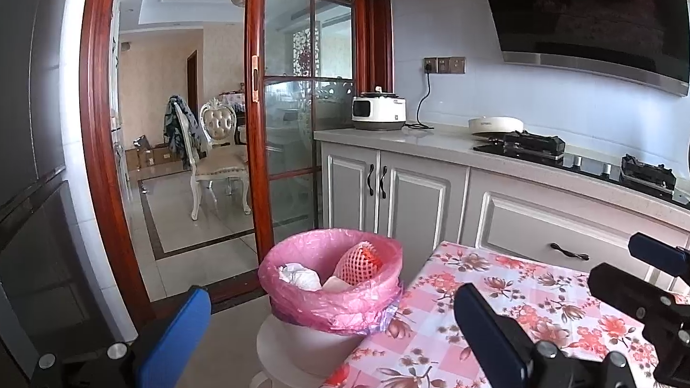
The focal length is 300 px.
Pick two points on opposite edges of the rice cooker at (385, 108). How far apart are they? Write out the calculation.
Real span ≈ 27.2 cm
Opposite edges: (351, 108), (406, 108)
Span in pixels = 406 - 351 = 55 px
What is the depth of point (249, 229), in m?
2.293
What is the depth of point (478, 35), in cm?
115.2
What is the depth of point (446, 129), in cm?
142.8
